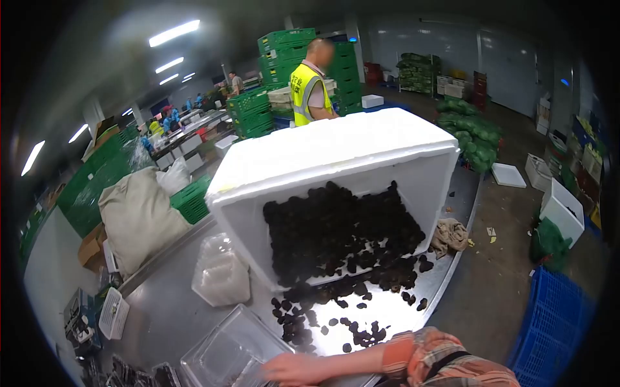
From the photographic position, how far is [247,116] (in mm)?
1808

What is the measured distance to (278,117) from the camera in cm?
178.3

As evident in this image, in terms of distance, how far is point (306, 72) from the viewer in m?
1.163

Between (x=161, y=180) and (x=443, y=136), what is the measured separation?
270.5cm

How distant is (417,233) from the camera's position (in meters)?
0.624

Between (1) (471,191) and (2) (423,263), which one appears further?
(1) (471,191)

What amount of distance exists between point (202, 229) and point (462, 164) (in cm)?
272.9

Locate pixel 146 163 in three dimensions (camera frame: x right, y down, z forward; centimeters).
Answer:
(-201.0, -39.9, 172.0)

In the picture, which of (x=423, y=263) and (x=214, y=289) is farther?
(x=423, y=263)

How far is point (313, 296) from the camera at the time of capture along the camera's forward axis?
598 millimetres

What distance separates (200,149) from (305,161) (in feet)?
12.943

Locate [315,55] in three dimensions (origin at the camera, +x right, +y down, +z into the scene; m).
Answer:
(0.011, -0.963, 1.097)

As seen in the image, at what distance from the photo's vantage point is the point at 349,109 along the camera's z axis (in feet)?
9.748

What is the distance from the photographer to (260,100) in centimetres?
183.2

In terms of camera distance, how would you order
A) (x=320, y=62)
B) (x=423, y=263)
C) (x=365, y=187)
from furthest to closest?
1. (x=320, y=62)
2. (x=365, y=187)
3. (x=423, y=263)

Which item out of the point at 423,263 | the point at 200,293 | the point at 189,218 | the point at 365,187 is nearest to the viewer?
the point at 200,293

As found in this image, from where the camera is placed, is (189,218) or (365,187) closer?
(365,187)

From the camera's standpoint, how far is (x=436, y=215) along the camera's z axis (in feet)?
1.689

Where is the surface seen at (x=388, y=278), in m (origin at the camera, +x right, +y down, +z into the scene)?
(0.248, 0.272, 0.589)

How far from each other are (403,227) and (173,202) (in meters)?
2.192

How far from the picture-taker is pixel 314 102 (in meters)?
1.204

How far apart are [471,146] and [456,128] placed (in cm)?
45.7

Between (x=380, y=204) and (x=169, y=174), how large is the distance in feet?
7.989
